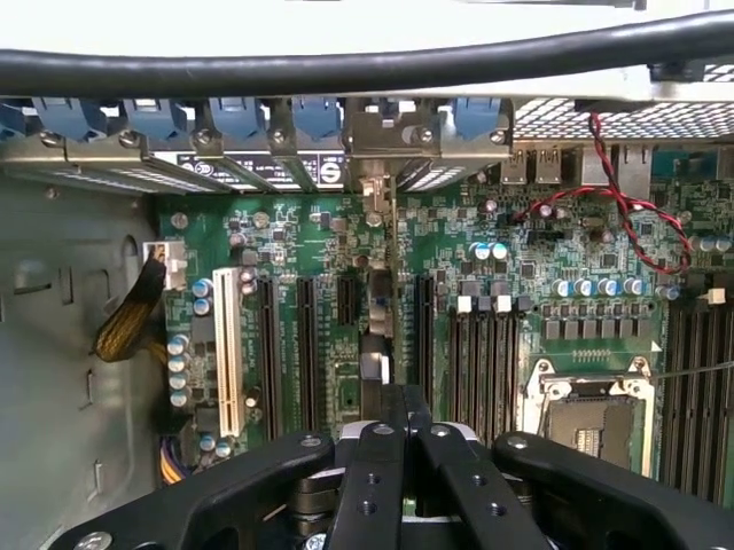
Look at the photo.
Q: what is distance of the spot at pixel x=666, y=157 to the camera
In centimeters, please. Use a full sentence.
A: Measured from the camera, the spot at pixel x=666, y=157 is 23.0 cm away.
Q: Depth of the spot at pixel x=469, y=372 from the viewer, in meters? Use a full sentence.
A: The range from the camera to the spot at pixel x=469, y=372 is 0.244 m.
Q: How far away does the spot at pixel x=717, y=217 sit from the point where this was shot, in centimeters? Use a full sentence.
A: The distance between the lens and the spot at pixel x=717, y=217 is 24.6 cm.
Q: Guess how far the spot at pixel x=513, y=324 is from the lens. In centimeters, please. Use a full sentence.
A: The spot at pixel x=513, y=324 appears at a camera distance of 24.1 cm.
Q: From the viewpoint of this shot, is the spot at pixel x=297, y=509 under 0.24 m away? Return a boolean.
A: True
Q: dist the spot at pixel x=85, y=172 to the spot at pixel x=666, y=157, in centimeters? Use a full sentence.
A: As the crow flies, the spot at pixel x=85, y=172 to the spot at pixel x=666, y=157 is 26.0 cm.
